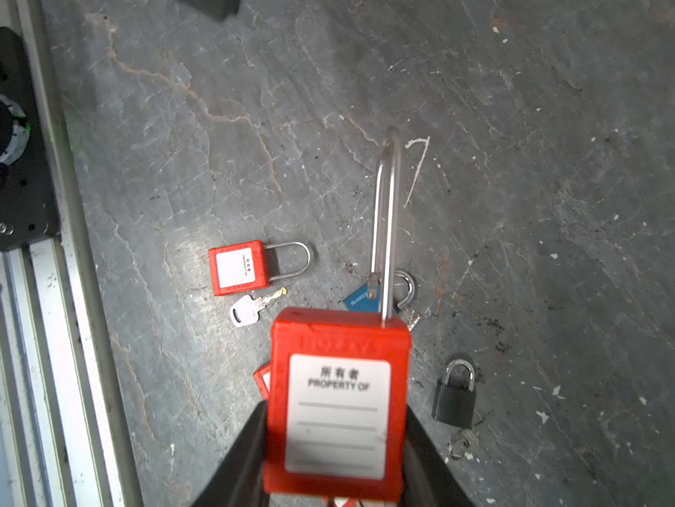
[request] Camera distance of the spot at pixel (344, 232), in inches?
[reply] The z-distance from the camera to the spot at pixel (344, 232) is 10.4 inches.
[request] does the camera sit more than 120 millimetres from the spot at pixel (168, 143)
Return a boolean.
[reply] true
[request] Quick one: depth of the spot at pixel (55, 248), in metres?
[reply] Looking through the camera, the spot at pixel (55, 248) is about 0.260 metres away.
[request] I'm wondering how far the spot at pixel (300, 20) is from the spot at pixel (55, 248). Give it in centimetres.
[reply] The straight-line distance between the spot at pixel (55, 248) and the spot at pixel (300, 20) is 31.2 centimetres.
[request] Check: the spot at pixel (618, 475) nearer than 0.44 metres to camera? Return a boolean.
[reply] true
